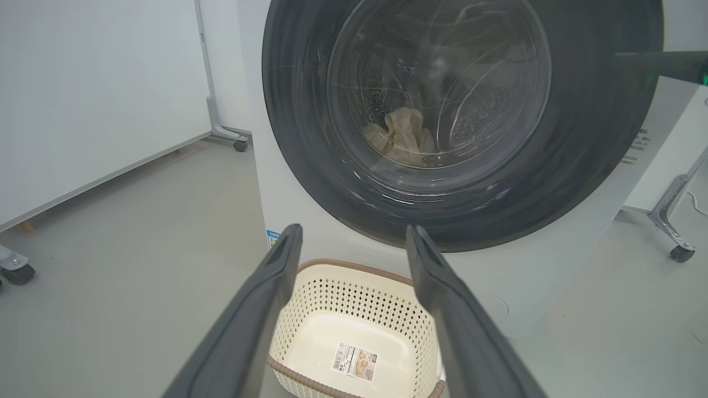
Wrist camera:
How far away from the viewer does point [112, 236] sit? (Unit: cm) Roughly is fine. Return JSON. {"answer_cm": 76}
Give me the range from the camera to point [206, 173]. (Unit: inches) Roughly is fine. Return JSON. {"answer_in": 43}
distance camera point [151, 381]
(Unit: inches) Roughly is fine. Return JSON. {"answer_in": 18}
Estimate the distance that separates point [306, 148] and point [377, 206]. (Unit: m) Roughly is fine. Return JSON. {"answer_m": 0.15}
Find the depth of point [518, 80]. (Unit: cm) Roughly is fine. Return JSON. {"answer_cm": 35}
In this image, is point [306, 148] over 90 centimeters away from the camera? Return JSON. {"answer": false}
